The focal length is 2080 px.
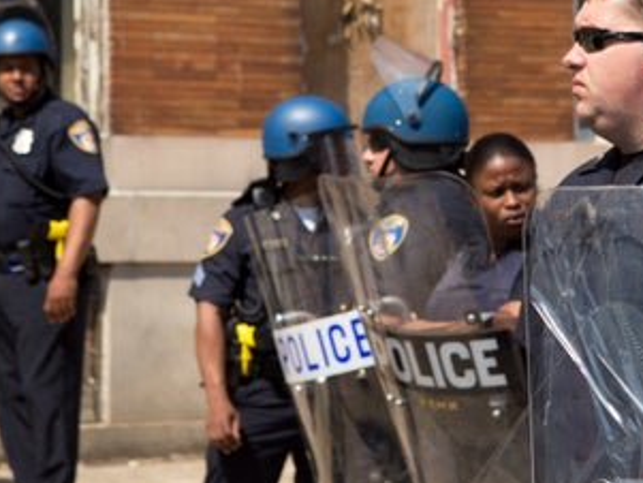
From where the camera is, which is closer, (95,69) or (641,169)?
(641,169)

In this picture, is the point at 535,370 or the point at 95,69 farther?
the point at 95,69

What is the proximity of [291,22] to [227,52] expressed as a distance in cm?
43

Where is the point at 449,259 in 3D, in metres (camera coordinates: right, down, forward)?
(0.30, 0.04, 4.90)

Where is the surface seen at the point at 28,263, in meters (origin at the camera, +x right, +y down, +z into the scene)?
(-1.09, 0.08, 7.86)

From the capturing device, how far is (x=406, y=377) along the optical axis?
484 cm

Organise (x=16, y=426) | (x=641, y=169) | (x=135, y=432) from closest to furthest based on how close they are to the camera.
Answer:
(x=641, y=169) → (x=16, y=426) → (x=135, y=432)

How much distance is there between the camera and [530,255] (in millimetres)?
2832

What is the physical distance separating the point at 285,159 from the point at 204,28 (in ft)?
15.6

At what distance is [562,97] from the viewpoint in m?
12.0

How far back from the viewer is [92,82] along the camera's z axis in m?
11.2

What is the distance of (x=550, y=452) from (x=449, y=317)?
6.87 feet

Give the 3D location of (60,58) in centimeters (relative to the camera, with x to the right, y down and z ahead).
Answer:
(-140, -98, 1125)

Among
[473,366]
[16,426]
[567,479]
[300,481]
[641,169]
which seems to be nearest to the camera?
[567,479]

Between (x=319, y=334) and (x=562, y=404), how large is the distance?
315 centimetres

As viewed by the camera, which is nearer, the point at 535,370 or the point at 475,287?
the point at 535,370

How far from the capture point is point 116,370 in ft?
35.6

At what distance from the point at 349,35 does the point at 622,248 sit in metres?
9.31

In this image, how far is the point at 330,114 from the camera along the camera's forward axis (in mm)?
6539

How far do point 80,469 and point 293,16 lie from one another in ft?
9.02

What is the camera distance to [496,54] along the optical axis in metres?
11.8

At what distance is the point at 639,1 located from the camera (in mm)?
3597

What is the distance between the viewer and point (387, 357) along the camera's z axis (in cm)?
493
